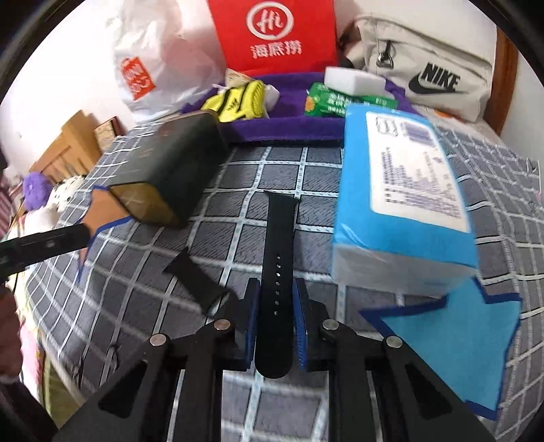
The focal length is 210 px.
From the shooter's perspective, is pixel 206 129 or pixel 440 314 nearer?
pixel 440 314

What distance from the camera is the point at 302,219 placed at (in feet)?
0.553

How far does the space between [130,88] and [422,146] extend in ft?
1.741

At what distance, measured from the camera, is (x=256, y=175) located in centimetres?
20.6

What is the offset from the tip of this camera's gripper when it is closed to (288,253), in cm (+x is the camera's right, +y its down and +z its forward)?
(0.7, -2.2, 1.0)

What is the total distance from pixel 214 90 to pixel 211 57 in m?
0.112

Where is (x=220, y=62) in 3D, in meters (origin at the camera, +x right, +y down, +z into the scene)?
(-0.128, -0.386, 0.349)

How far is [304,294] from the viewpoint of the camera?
103 mm

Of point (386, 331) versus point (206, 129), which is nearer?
point (386, 331)

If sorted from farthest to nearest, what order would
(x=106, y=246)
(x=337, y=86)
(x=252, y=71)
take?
(x=252, y=71) > (x=337, y=86) > (x=106, y=246)

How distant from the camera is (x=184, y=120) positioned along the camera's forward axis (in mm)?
189

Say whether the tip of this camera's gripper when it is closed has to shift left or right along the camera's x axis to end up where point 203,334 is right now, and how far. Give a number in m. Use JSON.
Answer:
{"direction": "left", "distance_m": 0.029}

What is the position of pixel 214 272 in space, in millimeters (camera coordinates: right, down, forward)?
(-48, 31, 154)

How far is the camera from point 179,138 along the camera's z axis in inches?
6.45

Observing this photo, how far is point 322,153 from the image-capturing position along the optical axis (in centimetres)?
21.3

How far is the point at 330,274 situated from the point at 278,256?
3.8 cm

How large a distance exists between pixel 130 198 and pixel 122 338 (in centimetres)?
12.7

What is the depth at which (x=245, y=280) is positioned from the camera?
0.146 metres

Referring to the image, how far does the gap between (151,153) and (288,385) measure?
0.694 feet

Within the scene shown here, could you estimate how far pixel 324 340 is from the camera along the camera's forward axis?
73 mm

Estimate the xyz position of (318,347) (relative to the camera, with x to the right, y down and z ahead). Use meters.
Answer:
(0.016, 0.044, 0.070)

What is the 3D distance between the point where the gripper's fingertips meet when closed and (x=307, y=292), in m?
0.029

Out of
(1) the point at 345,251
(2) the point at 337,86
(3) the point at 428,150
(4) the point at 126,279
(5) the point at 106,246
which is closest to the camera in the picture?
(1) the point at 345,251

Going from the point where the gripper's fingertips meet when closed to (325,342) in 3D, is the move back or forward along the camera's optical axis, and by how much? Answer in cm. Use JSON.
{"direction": "back", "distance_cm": 5.8}

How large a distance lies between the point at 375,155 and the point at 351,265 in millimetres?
72

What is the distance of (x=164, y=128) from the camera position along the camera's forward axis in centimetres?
19.1
